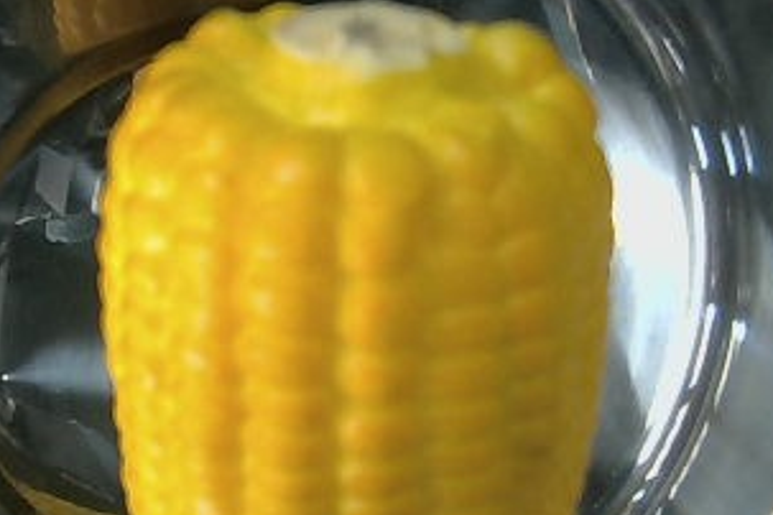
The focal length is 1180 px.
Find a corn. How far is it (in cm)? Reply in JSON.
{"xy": [355, 248], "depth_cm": 10.2}
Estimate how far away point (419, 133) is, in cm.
10.3
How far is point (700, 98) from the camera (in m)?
0.22
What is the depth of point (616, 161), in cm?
23.0
